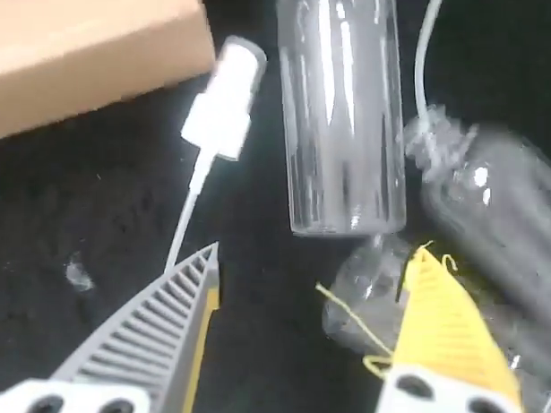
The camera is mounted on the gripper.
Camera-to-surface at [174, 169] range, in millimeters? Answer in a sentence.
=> Relative to the camera, the surface at [174, 169] sits at a depth of 173 millimetres.
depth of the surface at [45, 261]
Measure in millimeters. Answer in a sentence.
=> The estimated depth of the surface at [45, 261] from the camera is 172 millimetres.
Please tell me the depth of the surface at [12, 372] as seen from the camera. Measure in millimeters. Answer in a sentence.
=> The estimated depth of the surface at [12, 372] from the camera is 172 millimetres.
